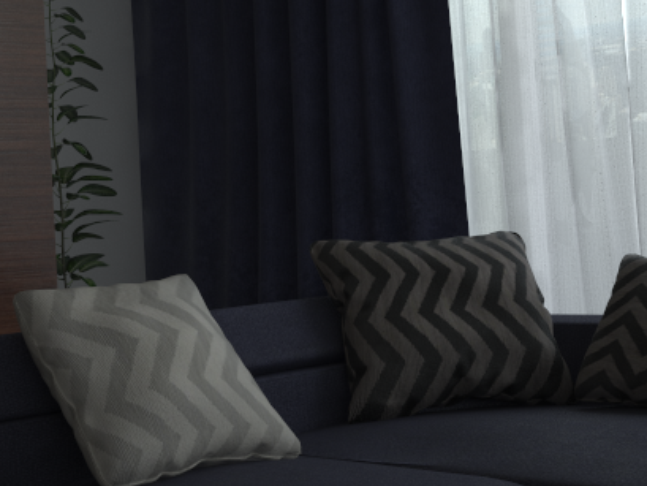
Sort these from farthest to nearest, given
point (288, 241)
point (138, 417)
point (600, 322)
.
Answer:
point (288, 241) → point (600, 322) → point (138, 417)

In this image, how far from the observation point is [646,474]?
255 cm

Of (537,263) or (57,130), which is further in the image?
(57,130)

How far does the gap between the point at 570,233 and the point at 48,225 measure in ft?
5.20

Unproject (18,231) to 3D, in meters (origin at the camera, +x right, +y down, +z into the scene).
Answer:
(-0.86, -0.03, 3.95)

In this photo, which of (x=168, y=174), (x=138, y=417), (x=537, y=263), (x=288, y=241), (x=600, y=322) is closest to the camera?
(x=138, y=417)

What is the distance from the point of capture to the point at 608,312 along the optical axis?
336cm

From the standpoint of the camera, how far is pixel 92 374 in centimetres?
269

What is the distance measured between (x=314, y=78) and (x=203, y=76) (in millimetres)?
577

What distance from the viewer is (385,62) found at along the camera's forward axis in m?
4.73

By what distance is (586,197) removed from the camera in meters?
4.24

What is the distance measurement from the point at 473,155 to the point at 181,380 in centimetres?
200

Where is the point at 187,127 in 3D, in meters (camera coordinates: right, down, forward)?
(-0.53, -0.45, 5.44)

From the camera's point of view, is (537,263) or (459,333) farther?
(537,263)

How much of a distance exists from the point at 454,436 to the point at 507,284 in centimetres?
61

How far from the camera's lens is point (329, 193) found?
495cm

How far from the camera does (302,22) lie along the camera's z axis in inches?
192

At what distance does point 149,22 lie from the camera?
5471 mm

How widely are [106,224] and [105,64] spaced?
2.08 feet

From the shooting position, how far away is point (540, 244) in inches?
174

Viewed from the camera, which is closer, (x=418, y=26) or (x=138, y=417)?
(x=138, y=417)

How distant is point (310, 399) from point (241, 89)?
2063 mm

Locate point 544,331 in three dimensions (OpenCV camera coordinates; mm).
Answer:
(544, 215, 3474)
